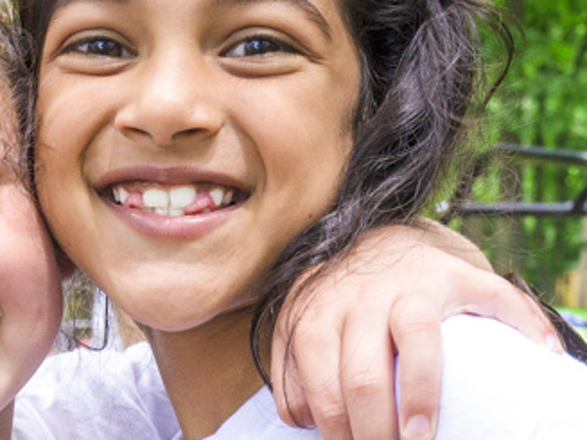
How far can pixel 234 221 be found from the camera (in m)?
1.40

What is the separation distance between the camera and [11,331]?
58.9 inches

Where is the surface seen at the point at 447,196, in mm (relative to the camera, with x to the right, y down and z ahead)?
(166, -26, 1689)

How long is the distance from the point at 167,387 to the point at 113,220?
26cm

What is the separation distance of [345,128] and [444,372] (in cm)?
41

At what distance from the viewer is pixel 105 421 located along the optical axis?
1761 millimetres

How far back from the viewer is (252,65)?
140 centimetres

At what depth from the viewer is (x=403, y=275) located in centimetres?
130

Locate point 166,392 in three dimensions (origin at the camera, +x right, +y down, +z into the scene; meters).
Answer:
(-0.15, 0.20, 1.80)

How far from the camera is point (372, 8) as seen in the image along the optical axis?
1.54 m

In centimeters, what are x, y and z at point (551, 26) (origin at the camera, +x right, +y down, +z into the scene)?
(183, -139, 1109)

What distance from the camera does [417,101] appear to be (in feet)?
4.97

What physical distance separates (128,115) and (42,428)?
47 centimetres

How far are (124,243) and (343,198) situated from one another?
22 cm

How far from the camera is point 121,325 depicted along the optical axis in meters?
2.08

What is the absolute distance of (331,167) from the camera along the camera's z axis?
1462 mm
